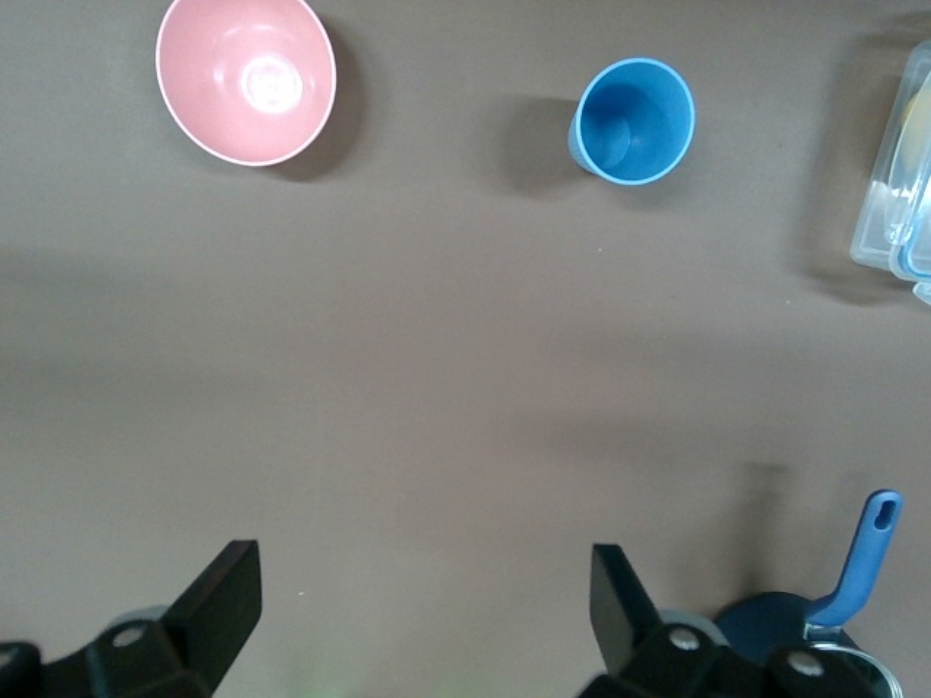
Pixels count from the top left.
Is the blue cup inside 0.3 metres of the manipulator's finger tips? no
